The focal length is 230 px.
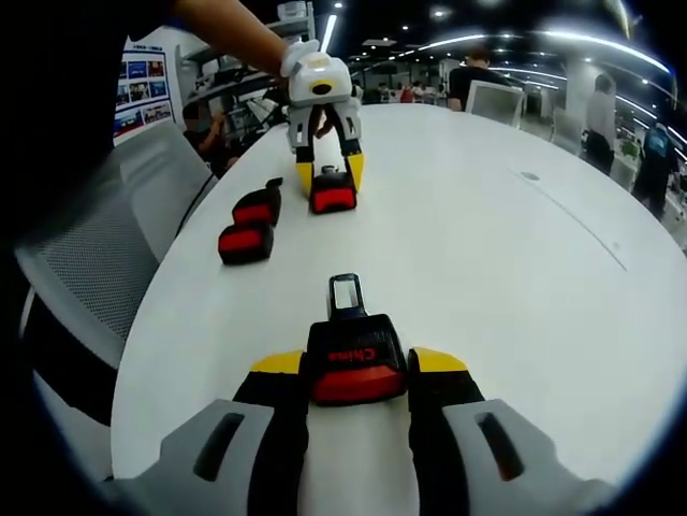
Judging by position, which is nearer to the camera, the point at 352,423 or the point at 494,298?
the point at 352,423

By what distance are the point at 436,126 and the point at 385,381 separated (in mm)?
821

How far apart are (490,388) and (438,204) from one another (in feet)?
0.703

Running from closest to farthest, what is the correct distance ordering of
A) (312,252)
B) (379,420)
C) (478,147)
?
(379,420) < (312,252) < (478,147)

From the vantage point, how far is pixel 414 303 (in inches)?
6.28

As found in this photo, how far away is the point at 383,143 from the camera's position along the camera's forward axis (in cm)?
49.6

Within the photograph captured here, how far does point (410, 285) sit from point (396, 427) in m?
0.106

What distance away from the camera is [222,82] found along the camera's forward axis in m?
1.483

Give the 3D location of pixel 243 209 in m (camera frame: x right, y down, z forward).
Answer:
(-0.117, -0.051, 0.227)

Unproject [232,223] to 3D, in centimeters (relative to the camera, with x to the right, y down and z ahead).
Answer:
(-16.3, -4.5, 28.5)

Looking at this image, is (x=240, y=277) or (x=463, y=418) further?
(x=240, y=277)

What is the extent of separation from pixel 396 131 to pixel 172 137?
59.6cm

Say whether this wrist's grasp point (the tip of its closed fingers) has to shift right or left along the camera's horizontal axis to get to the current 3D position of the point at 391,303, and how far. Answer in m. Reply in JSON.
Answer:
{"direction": "right", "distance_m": 0.026}

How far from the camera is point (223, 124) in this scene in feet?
5.473

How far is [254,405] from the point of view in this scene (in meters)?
0.058

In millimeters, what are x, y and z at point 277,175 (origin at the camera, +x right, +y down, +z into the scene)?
(-138, -152, 401)

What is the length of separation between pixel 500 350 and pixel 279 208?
271 mm

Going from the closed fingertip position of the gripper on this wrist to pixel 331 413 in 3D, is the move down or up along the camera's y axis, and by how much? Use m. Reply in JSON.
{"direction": "down", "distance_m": 0.029}

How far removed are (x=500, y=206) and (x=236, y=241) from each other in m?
0.311

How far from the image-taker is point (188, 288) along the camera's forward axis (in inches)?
7.69

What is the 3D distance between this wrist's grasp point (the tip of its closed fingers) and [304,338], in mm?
42

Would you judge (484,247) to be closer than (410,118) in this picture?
Yes

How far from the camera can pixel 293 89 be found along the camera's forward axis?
19.9 cm

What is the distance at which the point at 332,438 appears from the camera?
95 mm

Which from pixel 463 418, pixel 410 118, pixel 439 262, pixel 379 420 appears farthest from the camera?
pixel 410 118

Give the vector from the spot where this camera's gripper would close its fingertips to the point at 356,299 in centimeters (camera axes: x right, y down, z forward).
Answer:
(0.1, -3.2, 2.7)

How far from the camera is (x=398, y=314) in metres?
0.154
